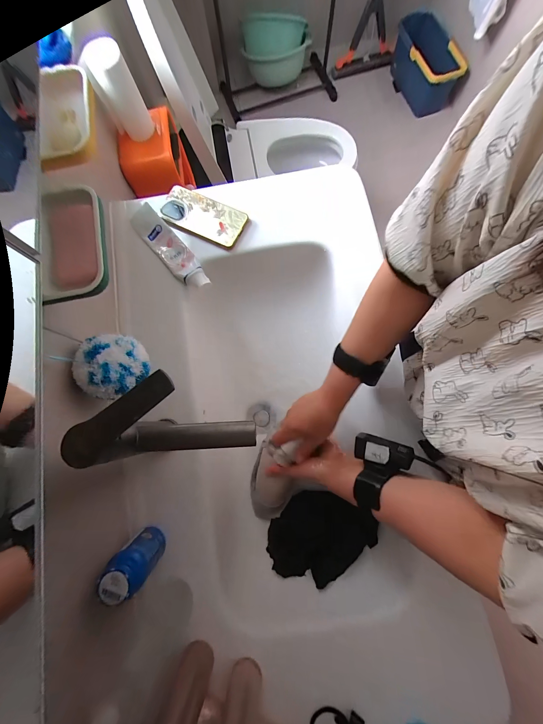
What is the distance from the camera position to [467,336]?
238 millimetres

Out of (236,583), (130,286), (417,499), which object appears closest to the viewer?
(417,499)

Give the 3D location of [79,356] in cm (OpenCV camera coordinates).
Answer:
(-23.8, -0.7, 33.9)

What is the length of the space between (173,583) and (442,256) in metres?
0.531

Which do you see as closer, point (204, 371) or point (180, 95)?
point (204, 371)

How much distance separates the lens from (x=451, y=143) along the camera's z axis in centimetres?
19.8

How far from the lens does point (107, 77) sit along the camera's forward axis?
49.0cm

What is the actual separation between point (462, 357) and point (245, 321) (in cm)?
37.8

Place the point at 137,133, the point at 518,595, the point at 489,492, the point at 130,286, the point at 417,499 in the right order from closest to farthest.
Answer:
the point at 518,595
the point at 489,492
the point at 417,499
the point at 130,286
the point at 137,133

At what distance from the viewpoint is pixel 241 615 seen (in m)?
0.400

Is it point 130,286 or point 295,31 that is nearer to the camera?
point 130,286

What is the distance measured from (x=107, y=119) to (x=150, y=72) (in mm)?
373

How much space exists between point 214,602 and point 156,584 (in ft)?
0.295

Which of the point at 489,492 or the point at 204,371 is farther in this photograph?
the point at 204,371

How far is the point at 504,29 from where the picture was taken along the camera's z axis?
1174 millimetres

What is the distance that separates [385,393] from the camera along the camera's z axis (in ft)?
1.460

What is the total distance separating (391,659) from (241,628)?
0.683ft

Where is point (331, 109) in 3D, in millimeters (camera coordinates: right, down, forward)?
(358, -1513, 1640)

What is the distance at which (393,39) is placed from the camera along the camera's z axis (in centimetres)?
151.6

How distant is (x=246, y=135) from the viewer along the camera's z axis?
1.014 meters

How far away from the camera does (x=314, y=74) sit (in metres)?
1.546

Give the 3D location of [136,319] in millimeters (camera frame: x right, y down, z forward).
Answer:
(-252, -79, 509)

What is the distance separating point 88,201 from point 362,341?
1.208ft
